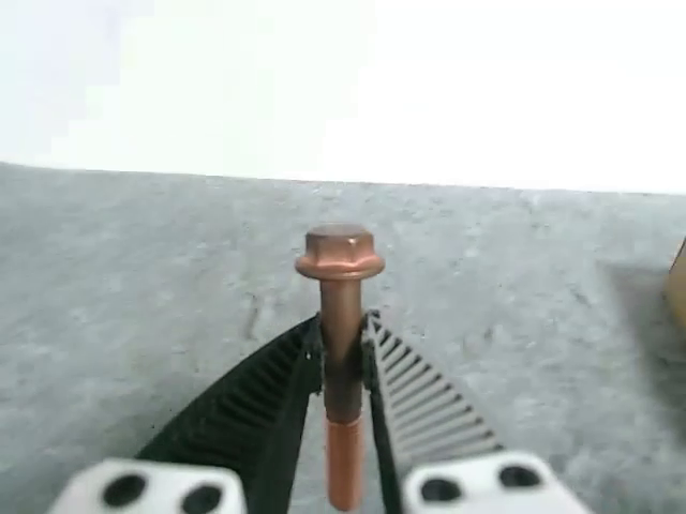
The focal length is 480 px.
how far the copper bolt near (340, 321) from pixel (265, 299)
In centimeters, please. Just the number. 20.4
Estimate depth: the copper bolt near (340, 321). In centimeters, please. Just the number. 12.2
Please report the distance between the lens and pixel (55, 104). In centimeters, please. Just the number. 44.7
